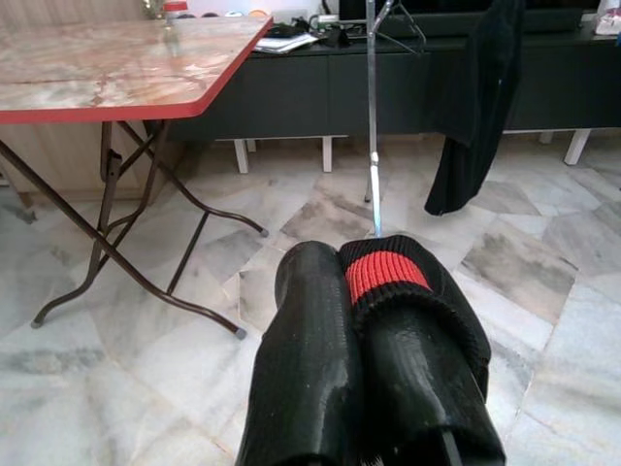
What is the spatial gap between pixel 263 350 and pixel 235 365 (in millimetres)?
988

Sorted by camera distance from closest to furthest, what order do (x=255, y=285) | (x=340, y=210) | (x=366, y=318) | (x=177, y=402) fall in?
(x=366, y=318) < (x=177, y=402) < (x=255, y=285) < (x=340, y=210)

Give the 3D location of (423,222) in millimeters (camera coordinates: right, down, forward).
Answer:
(394, -34, 1430)

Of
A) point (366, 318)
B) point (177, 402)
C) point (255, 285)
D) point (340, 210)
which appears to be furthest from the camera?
point (340, 210)

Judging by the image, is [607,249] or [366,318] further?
[607,249]

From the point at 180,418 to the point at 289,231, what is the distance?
716 millimetres

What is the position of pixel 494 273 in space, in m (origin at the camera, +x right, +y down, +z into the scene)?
(0.547, 0.124, 1.203)

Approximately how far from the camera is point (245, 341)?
1.04 m

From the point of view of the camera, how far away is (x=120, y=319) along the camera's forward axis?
1121 mm

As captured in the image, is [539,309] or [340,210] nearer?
[539,309]

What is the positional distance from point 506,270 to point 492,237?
0.17m

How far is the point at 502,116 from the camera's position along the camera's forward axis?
120.9 centimetres

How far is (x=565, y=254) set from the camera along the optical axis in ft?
4.13

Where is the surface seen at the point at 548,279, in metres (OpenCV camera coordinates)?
(0.696, 0.139, 1.174)

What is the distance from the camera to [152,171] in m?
1.22

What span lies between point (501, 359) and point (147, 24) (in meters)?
1.28

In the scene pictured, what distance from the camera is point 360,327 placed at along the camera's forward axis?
0.215ft

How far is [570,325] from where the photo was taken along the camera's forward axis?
3.400 feet

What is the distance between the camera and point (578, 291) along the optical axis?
1130 millimetres

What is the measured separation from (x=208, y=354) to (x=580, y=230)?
1.27 meters

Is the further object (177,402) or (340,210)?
(340,210)

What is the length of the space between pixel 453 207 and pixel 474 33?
0.51 metres

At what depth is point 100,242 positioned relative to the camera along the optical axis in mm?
923
